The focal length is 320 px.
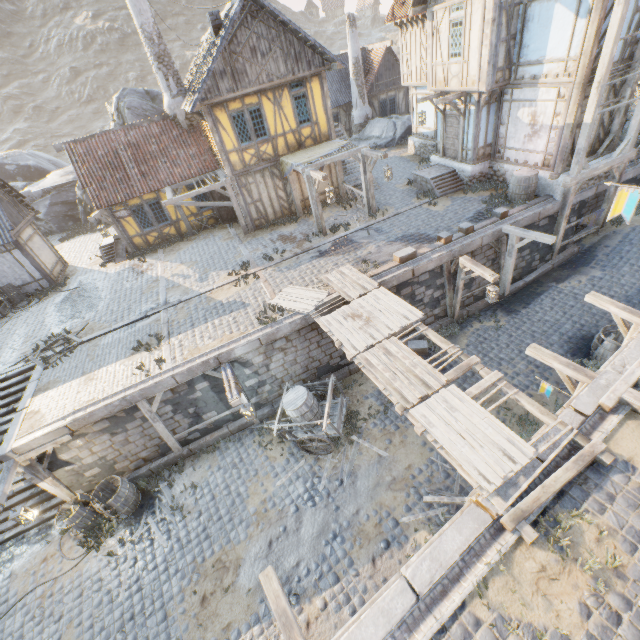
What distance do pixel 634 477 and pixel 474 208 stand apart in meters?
11.6

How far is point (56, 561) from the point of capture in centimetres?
966

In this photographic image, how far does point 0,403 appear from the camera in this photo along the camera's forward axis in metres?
11.6

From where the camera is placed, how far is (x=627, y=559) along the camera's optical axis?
4.73 m

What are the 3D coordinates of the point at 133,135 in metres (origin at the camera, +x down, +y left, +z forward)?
(-9.79, 9.90, 16.98)

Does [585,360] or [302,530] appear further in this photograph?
[585,360]

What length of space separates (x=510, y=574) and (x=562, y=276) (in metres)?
13.2

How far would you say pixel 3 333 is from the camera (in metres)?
14.6

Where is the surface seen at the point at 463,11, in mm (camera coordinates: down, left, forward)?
(-12081, -5619, 12531)

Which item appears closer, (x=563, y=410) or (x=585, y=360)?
(x=563, y=410)

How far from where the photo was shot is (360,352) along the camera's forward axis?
8.66 metres

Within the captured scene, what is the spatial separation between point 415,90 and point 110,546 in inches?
1025

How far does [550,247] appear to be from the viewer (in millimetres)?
14109

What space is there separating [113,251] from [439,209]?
1803cm

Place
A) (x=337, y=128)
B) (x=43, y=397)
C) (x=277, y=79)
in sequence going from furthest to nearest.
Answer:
(x=337, y=128)
(x=277, y=79)
(x=43, y=397)

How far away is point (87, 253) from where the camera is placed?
67.5 feet

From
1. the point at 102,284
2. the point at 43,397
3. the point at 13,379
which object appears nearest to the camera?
the point at 43,397

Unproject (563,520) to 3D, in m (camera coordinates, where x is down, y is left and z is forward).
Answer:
(3.21, -3.90, 5.13)

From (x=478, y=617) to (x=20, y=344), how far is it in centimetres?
1762

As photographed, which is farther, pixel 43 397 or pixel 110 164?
pixel 110 164

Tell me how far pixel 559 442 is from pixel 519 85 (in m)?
13.8

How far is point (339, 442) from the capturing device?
10398 mm

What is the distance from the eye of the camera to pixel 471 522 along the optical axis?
536cm
